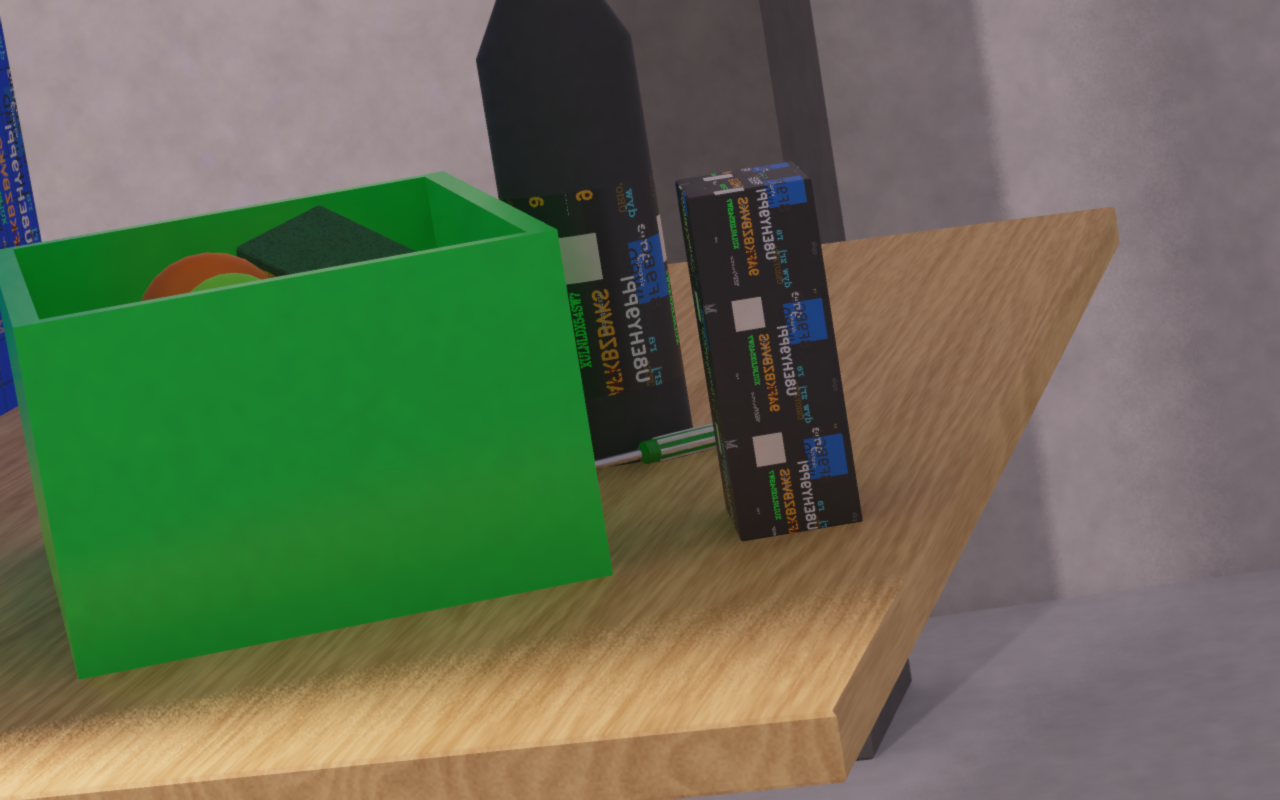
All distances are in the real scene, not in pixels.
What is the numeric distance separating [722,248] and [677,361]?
1.006 ft

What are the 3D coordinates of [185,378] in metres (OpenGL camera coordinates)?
(-0.213, 0.010, -1.824)

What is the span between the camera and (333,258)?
2067mm

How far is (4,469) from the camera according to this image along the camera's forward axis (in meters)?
2.499

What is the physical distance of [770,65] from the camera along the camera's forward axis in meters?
4.715

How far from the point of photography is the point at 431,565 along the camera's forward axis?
185.9 centimetres

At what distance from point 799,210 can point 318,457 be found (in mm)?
262

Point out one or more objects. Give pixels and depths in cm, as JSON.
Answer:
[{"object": "box", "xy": [769, 350], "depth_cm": 189.2}]

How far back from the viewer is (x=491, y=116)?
215.8 centimetres

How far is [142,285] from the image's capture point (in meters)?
2.181

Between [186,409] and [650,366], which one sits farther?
[650,366]

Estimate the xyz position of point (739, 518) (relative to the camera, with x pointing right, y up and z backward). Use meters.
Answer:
(0.049, -0.058, -1.904)

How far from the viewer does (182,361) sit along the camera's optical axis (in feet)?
5.980

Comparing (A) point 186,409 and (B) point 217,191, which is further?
(B) point 217,191

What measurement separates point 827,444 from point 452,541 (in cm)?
19.2

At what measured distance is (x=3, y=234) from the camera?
9.891 feet

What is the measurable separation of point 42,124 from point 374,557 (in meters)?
3.756

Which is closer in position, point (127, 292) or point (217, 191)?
point (127, 292)
